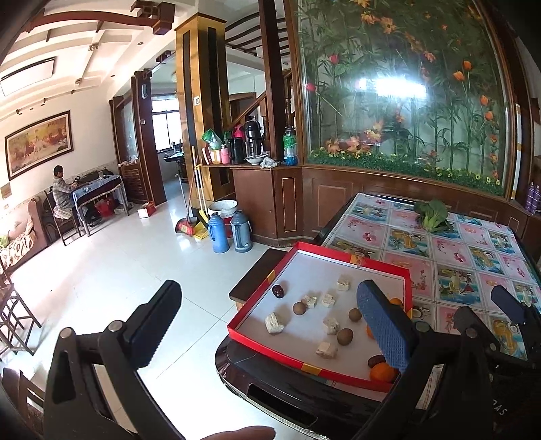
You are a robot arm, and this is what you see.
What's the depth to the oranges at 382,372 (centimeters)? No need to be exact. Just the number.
18
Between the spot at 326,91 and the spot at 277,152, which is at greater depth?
spot at 277,152
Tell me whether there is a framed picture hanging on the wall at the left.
Yes, a framed picture hangs on the left wall.
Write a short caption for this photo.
A gripper reaches over a table holding a tray of small objects in a bright, open room.
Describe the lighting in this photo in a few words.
Bright, with glare on the glass
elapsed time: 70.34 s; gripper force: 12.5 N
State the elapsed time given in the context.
70.34 s
